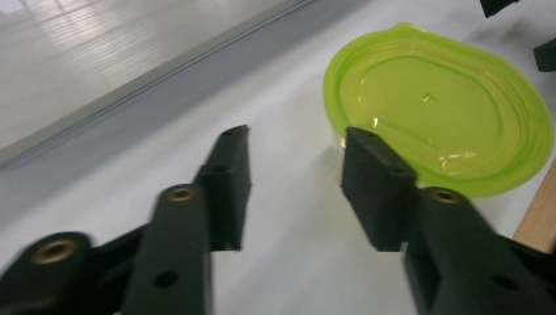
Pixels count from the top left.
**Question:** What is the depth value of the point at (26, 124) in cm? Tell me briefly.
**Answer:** Around 18.1 centimeters.

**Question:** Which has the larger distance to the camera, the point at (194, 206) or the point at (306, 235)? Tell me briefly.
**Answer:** The point at (306, 235) is further away.

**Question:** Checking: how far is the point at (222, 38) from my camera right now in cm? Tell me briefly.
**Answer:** Looks like 24.1 centimeters.

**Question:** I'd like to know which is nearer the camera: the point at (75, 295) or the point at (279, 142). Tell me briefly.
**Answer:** The point at (75, 295) is closest.

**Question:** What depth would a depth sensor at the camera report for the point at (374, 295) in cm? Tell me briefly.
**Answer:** About 14.6 centimeters from the camera.

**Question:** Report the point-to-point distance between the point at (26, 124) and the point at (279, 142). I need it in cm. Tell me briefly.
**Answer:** ~16.4 centimeters

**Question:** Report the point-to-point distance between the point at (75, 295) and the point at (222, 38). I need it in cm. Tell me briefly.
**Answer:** It comes to 22.7 centimeters.

